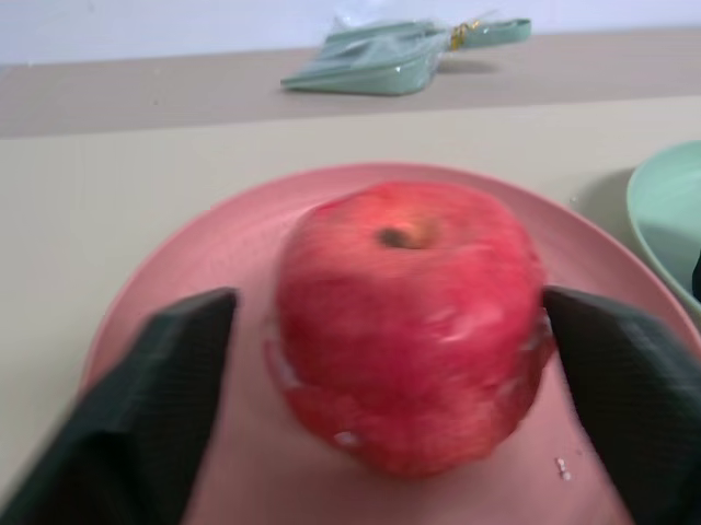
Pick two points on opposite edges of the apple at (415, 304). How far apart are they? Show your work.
True size ~ 7.3 cm
Edges: (395, 474), (430, 184)
Size in the image = sqrt((430 - 395)**2 + (474 - 184)**2) = 292 px
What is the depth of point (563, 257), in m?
0.183
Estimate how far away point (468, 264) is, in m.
0.090
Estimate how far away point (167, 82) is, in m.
0.400
